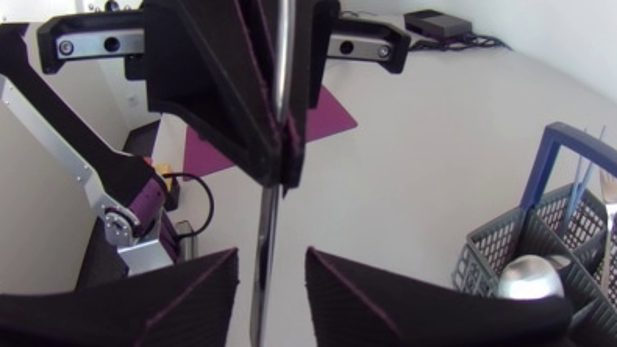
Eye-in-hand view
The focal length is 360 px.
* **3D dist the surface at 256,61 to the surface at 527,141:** 58.2 centimetres.
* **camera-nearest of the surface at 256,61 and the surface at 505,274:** The surface at 256,61.
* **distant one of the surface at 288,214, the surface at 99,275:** The surface at 99,275.
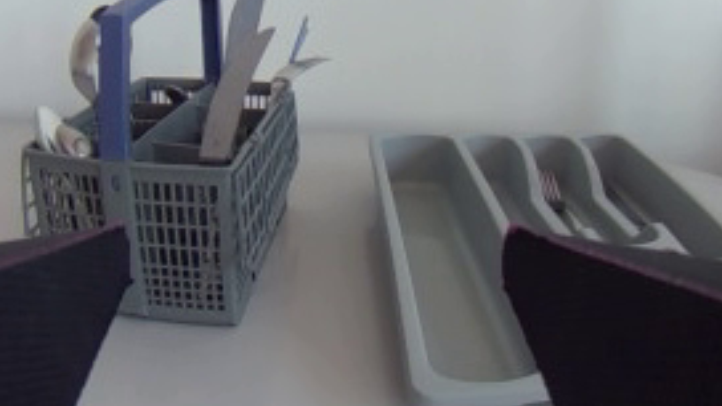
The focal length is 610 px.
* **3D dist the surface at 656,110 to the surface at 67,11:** 87.5 centimetres.
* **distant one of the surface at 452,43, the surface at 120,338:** The surface at 452,43.
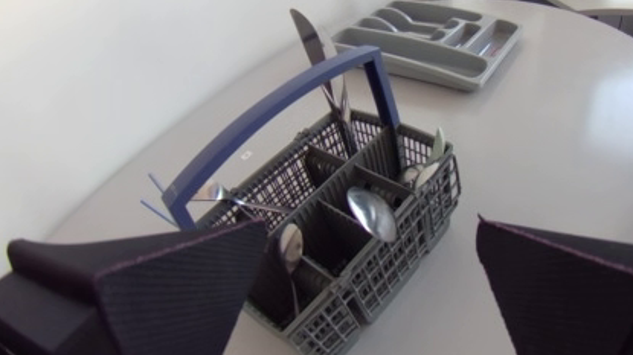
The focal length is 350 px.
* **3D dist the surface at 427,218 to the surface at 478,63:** 38.7 centimetres.
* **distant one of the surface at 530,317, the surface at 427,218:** The surface at 427,218.
